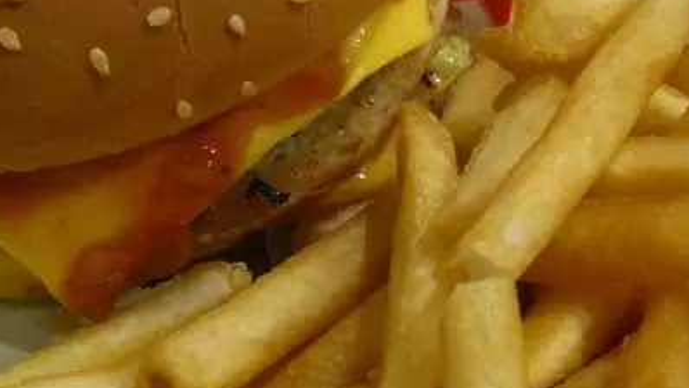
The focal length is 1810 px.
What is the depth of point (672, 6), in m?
0.262
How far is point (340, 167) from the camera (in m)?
0.311
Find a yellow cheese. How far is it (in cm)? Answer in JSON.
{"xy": [158, 177], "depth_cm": 29.2}
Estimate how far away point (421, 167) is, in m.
0.265
